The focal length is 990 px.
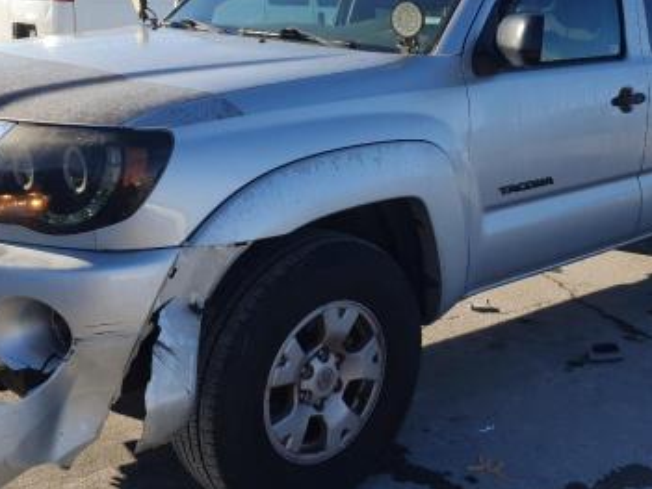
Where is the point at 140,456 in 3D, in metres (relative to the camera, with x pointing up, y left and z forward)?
(-0.74, 0.65, 3.58)

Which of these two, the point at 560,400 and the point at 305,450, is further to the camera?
the point at 560,400

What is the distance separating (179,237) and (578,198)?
1.97 metres

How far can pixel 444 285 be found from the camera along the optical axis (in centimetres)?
348

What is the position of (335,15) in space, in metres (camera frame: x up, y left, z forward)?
(0.90, -0.04, 3.84)

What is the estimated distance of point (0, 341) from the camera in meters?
2.63

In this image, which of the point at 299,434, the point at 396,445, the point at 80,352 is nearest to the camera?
the point at 80,352

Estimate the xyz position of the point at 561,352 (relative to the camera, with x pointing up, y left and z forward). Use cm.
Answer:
(-50, -110, 460)

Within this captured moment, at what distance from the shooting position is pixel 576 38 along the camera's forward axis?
3.99 m

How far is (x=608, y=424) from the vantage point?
12.6 ft

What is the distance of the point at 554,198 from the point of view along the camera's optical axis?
3.89 meters

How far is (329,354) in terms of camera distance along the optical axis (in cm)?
312

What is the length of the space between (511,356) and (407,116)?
5.65ft

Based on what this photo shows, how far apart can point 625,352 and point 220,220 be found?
2.63 m

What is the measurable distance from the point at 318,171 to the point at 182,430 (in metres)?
0.83

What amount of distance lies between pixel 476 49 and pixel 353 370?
4.01 ft

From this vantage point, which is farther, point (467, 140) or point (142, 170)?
point (467, 140)

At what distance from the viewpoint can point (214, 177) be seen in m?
2.68

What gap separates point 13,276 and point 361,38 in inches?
65.1

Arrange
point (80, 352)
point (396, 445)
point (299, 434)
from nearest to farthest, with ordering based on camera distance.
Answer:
point (80, 352) < point (299, 434) < point (396, 445)

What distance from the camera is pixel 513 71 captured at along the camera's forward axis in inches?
142

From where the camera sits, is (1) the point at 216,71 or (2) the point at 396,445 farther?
(2) the point at 396,445

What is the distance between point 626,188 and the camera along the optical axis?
4242 millimetres
